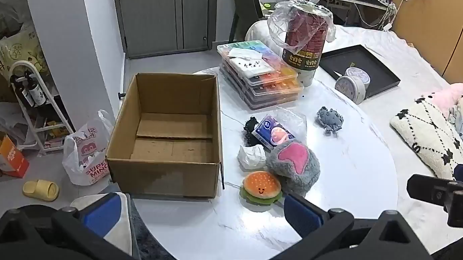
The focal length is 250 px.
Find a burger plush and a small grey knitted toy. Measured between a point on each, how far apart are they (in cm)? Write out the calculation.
Burger plush: at (261, 187), depth ≈ 36.7 cm
Small grey knitted toy: at (296, 166), depth ≈ 35.1 cm
Offset across the image ≈ 6.0 cm
Depth offset = 36.7 - 35.1 = 1.6 cm
Straight-line distance = √(offset across the image² + depth offset²) = √(6.0² + 1.6²) = 6.2 cm
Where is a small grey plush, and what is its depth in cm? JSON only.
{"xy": [330, 119], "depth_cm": 49.6}
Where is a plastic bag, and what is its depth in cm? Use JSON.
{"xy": [84, 162], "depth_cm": 111.3}
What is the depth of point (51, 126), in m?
1.186
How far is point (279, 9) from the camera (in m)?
0.509
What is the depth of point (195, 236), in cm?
34.7
